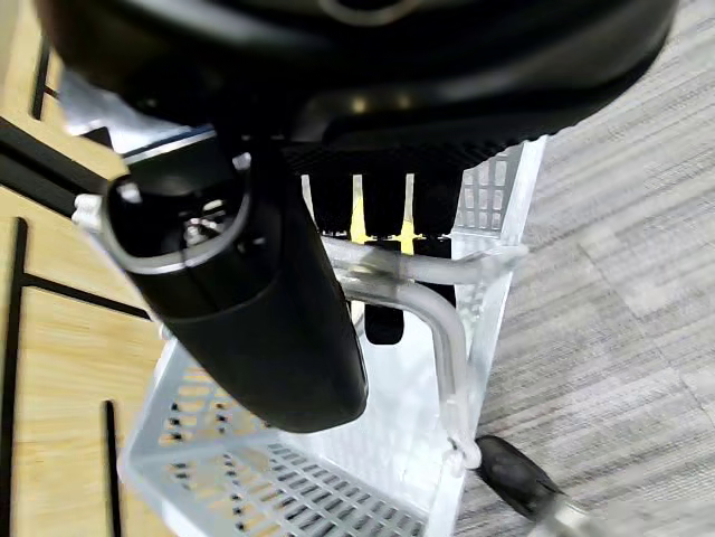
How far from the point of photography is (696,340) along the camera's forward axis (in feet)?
1.715

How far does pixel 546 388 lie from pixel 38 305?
70.1 centimetres

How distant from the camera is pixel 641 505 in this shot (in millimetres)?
488

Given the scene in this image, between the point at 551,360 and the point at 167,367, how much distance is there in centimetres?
57.6

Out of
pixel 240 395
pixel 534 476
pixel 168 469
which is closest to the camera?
pixel 240 395

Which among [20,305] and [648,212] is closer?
[20,305]

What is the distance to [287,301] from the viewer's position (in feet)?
0.204

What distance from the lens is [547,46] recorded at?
1.73 inches

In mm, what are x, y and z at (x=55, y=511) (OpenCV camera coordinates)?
(-246, 190, 272)

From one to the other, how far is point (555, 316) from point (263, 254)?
0.653 m

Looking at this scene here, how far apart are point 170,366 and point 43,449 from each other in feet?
0.436

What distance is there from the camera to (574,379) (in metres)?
0.559

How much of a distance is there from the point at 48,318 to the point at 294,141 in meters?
0.429

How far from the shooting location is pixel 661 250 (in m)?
0.572

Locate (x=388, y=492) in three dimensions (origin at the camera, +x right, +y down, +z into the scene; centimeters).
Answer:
(3.3, 22.1, 35.1)

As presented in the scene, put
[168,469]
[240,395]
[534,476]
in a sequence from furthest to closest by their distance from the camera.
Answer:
1. [534,476]
2. [168,469]
3. [240,395]

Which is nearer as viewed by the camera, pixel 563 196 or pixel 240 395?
pixel 240 395

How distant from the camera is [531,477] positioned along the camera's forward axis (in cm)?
51.3

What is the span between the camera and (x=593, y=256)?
1.974 feet

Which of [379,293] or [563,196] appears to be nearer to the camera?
[379,293]

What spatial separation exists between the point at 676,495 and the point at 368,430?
0.483 m

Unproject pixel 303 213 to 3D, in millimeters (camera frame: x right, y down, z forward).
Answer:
(-10, -13, 65)

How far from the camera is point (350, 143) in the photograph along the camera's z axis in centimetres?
5.8
